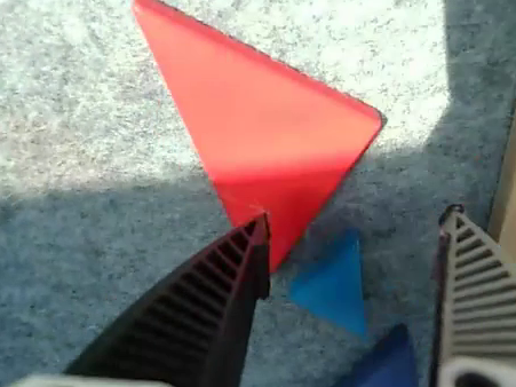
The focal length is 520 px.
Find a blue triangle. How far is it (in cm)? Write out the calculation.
Location: (326, 290)
Edges: (291, 288), (361, 282)
Size in pixels = √((361 − 291)² + (288 − 282)²) = 70 px
Actual size ≈ 2.3 cm
Distance = focal length × actual size ÷ size in pixels = 520 × 2.3 ÷ 70 = 17.1 cm
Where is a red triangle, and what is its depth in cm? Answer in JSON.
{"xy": [278, 136], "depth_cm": 14.0}
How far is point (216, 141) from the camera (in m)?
0.142
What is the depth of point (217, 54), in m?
0.127
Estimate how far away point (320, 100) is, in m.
0.134
